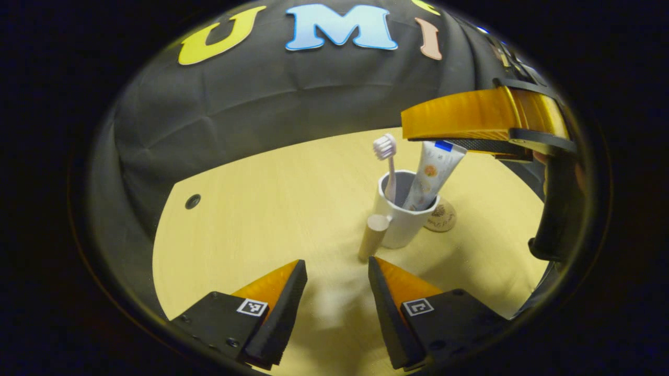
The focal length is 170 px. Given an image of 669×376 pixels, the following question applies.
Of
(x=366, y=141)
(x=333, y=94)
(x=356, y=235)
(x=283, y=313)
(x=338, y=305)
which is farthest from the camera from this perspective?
(x=366, y=141)

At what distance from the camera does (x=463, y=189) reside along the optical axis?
34.6cm

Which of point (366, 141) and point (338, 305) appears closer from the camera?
point (338, 305)

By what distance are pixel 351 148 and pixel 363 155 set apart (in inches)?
2.25

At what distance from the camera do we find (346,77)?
0.396 m

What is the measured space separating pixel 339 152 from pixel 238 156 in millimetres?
333

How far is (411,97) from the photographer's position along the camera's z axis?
49.7 cm

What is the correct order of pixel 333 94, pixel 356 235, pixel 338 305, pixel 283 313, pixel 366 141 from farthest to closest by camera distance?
1. pixel 366 141
2. pixel 333 94
3. pixel 356 235
4. pixel 338 305
5. pixel 283 313

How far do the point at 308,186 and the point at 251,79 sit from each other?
1.275 ft

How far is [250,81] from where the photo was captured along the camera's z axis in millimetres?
324

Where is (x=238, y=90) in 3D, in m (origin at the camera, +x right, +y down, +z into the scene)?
(-0.275, -0.331, 0.327)

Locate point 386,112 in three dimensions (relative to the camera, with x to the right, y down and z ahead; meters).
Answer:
(0.187, -0.334, 0.523)

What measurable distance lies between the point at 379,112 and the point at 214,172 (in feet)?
1.972

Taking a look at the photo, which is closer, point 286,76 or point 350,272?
point 350,272

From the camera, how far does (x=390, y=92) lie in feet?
1.529

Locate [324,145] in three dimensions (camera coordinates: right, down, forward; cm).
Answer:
(-3.1, -16.5, 49.4)

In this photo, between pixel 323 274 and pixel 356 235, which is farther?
pixel 356 235

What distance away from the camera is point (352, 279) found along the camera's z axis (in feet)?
0.709

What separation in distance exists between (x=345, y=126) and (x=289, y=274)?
1.744 feet

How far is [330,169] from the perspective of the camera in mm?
405

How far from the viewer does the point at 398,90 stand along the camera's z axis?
464 mm

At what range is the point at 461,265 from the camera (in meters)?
0.208

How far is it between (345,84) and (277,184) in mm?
396
